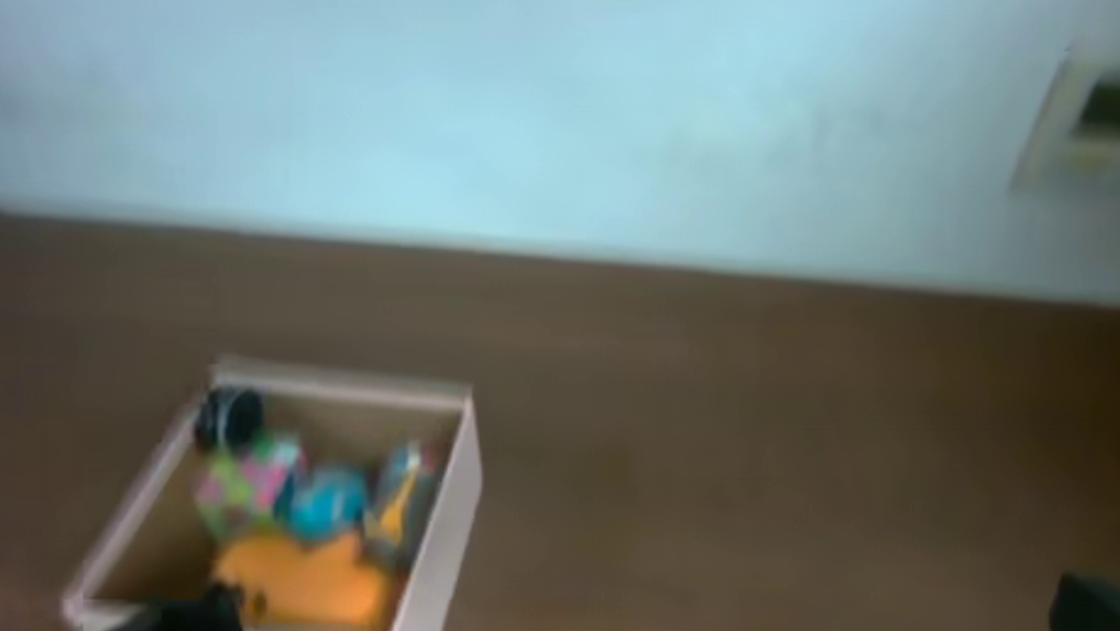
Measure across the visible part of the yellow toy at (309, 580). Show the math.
Physical span ≈ 10.8 cm
Endpoints: (216, 580), (392, 580)
Span in the image = 392 - 216 = 176 px
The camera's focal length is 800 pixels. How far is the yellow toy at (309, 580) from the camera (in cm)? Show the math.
Depth = focal length * physical span / span in the image = 800 * 10.8 / 176 = 49.1 cm
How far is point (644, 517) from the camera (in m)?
0.617
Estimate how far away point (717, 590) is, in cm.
57.4
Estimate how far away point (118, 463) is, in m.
0.630
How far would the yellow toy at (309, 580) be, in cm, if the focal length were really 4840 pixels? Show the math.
Depth = focal length * physical span / span in the image = 4840 * 10.8 / 176 = 297.0 cm
